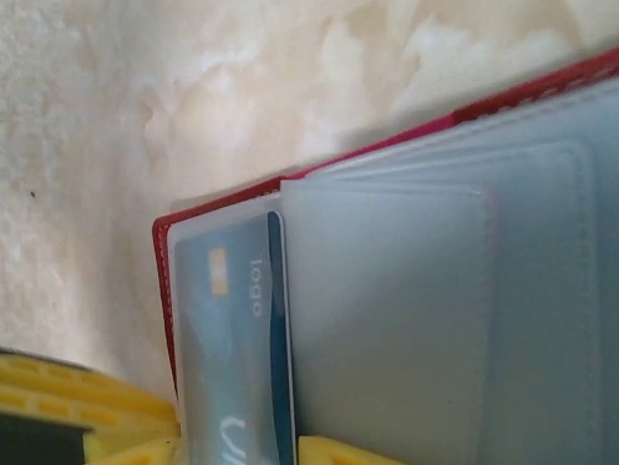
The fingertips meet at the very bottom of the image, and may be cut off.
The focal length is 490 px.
Q: what correction lines the end effector up with the blue credit card? horizontal and vertical
A: 0.2 cm left; 0.7 cm up
Q: Right or left: which way to slide the gripper toward the card holder at (390, 261)?
A: right
Q: Work out whether, in its camera frame, the gripper shifts up or down to point straight at the card holder at (390, 261).
A: up
Q: How far ahead of the fingertips, in the direction they point, is the blue credit card?
A: approximately 3.1 cm
Q: What is the depth gap between the gripper fingertips and the card holder at (390, 261), along the approach direction only?
A: approximately 0.8 cm
